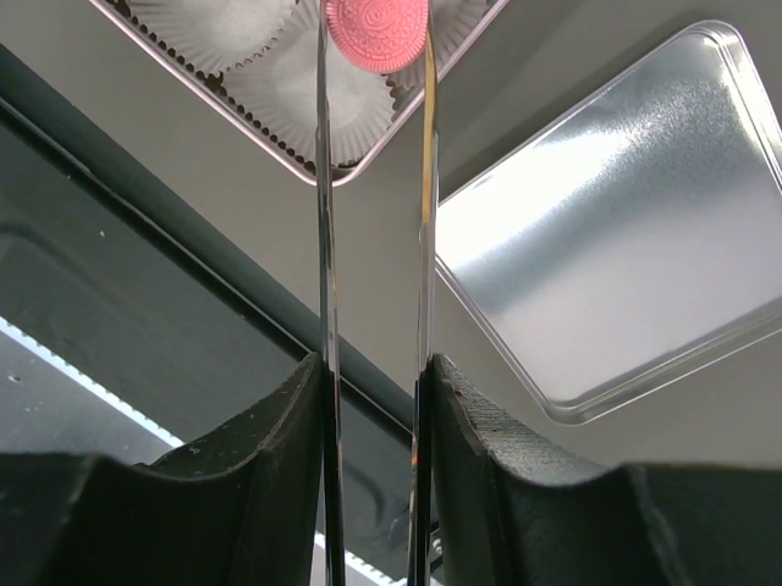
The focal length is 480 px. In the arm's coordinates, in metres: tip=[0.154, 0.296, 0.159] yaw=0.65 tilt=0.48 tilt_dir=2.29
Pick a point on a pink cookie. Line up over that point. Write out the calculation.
Pink cookie: at (379, 36)
Going straight down, the gripper lands at: (390, 234)
Error right in the picture ≈ -0.004 m
Error up in the picture ≈ 0.100 m
Picture right, in the arm's axes = (cos(yaw), sin(yaw)) = (cos(0.65), sin(0.65)) = (0.796, 0.605)
Picture up, in the arm's axes = (-sin(yaw), cos(yaw)) = (-0.605, 0.796)
Move = error right * picture right + error up * picture up = -0.004 * (0.796, 0.605) + 0.100 * (-0.605, 0.796) = (-0.064, 0.077) m
Target = tip + move = (0.154, 0.296) + (-0.064, 0.077) = (0.090, 0.373) m
Distance to move = sqrt((-0.064)^2 + 0.077^2) = 0.100 m
Lined up already (within 0.02 m)? 0.100 >= 0.02, so no
